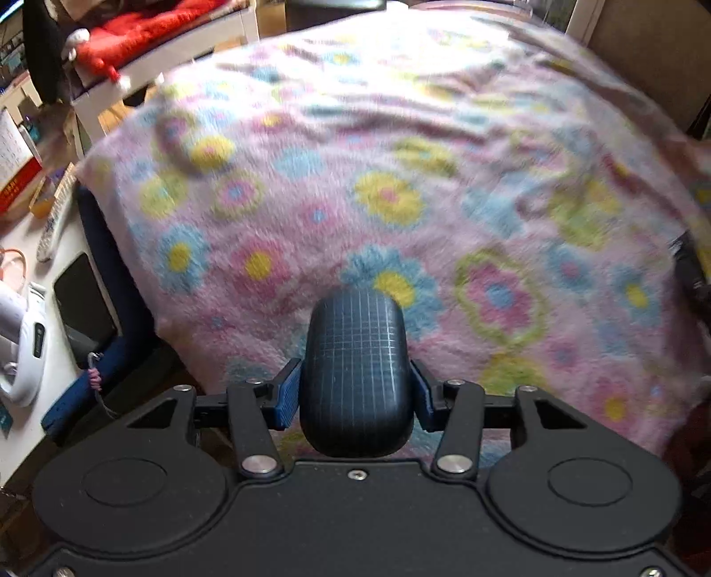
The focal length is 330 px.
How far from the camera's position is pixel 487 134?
30.3 cm

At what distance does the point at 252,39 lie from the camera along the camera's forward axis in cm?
58.1

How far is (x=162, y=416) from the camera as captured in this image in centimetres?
8.1

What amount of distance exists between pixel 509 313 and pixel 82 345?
0.44m

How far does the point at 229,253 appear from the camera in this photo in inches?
9.66

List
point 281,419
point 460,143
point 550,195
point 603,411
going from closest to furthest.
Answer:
point 281,419, point 603,411, point 550,195, point 460,143

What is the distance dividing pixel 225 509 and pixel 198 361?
21.7 centimetres

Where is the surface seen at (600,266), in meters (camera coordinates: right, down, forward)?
(0.215, -0.021, 0.238)

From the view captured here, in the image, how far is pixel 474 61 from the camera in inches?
15.92

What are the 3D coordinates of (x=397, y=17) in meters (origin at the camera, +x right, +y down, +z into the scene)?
(0.082, -0.578, 0.526)

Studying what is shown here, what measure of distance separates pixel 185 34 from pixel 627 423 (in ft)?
2.91

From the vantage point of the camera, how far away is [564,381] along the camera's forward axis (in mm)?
199

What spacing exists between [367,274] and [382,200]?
6.8 centimetres

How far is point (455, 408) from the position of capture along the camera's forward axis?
0.09 meters

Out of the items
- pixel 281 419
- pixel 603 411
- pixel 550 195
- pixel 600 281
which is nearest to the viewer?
pixel 281 419

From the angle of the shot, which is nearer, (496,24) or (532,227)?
(532,227)

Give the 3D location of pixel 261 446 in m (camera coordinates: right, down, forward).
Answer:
(-0.022, 0.035, 0.067)

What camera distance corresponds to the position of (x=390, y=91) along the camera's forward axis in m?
0.35

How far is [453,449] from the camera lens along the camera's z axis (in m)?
0.07

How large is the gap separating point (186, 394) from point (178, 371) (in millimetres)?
327

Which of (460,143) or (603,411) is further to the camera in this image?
(460,143)

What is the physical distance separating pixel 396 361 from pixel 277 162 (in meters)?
0.23

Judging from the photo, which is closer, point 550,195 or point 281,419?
point 281,419
